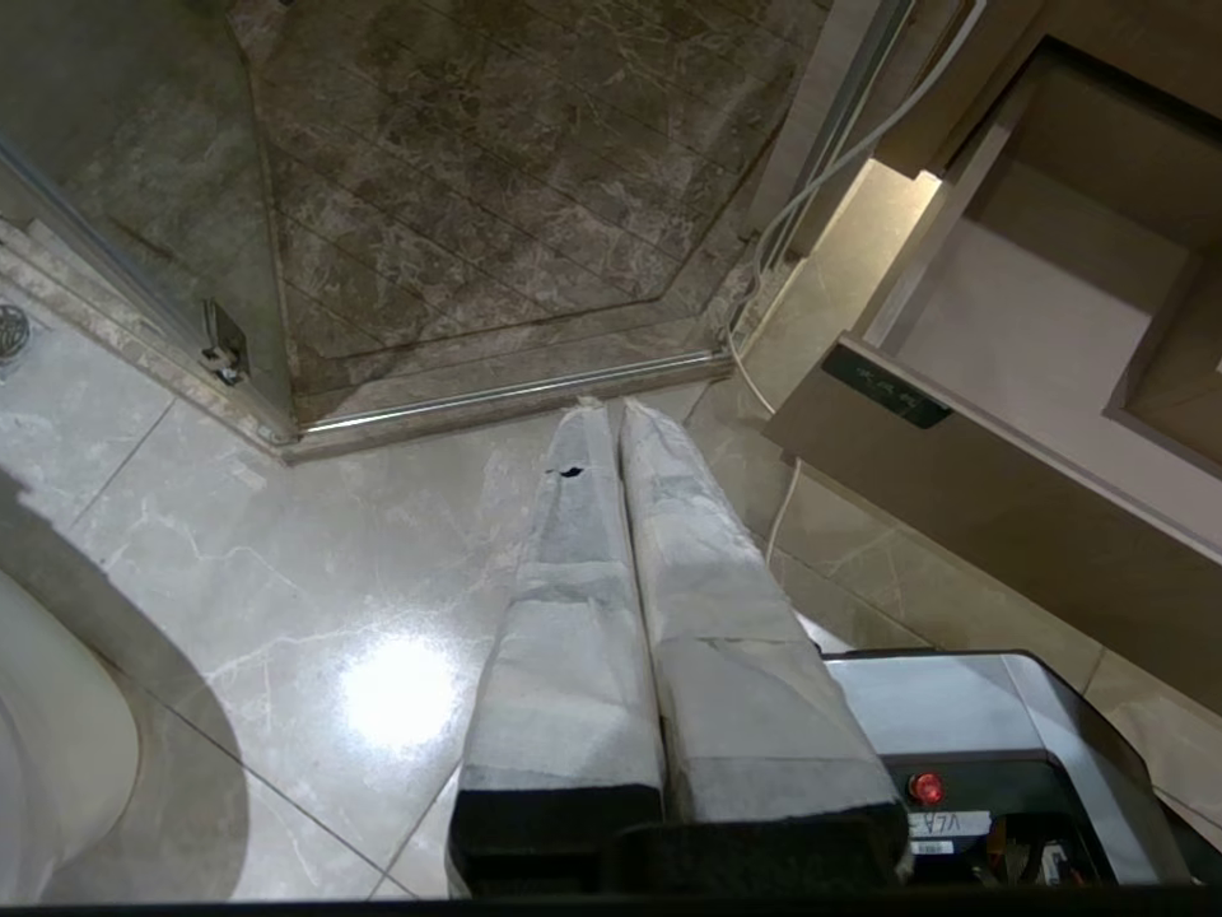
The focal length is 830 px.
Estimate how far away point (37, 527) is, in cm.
107.6
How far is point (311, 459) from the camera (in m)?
1.09
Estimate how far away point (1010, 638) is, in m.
1.04
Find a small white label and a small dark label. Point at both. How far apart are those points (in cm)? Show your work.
Small white label: at (951, 823), depth ~ 75.7 cm
Small dark label: at (849, 364), depth ~ 64.9 cm
Difference in the image plane ~ 42.9 cm
Depth difference = 75.7 - 64.9 = 10.8 cm
Distance = sqrt(difference in the image plane**2 + depth difference**2) = sqrt(42.9**2 + 10.8**2) = 44.2 cm
